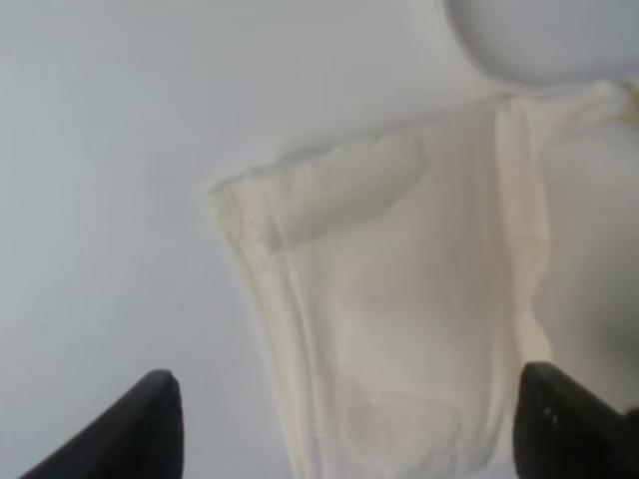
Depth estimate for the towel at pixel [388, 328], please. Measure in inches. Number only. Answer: 8.5
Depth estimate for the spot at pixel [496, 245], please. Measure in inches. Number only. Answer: 8.2
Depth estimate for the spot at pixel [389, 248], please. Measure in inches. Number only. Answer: 8.2
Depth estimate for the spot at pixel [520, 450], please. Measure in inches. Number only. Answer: 4.2
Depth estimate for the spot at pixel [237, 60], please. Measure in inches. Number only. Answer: 7.4
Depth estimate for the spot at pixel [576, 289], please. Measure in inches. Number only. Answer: 8.4
